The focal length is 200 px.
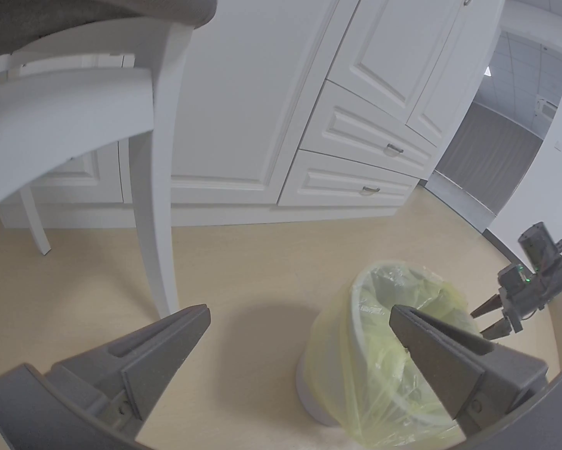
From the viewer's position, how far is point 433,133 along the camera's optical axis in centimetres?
68.0

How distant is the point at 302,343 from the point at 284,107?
50.5 cm

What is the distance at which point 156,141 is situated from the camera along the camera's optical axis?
122 mm

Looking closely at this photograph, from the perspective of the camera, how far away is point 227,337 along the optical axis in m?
0.345

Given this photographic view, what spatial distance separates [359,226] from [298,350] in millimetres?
611

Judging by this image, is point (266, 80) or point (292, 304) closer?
point (266, 80)

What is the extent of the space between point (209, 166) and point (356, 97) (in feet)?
1.351

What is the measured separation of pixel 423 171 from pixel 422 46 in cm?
63.6

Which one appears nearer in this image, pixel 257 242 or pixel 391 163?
pixel 257 242

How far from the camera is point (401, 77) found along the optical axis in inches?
17.21

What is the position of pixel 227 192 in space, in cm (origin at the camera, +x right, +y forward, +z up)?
(-13.8, 50.1, 8.0)

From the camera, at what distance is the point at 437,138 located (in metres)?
0.716

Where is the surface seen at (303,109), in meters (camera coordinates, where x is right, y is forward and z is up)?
(0.050, 0.421, 0.269)

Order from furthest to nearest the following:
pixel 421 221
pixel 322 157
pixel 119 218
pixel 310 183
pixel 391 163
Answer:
pixel 421 221, pixel 391 163, pixel 310 183, pixel 322 157, pixel 119 218

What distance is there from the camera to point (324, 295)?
49.6cm

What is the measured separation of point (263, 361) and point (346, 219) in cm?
65.6

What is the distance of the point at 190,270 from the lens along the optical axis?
43.4cm

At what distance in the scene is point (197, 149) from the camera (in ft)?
1.292

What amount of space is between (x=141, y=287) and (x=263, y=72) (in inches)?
19.41

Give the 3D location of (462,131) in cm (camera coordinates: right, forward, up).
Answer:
(530.5, 410.6, 270.0)

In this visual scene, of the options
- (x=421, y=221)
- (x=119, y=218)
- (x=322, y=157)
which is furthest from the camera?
(x=421, y=221)

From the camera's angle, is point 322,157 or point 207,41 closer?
point 207,41

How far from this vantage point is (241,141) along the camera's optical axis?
0.421 meters
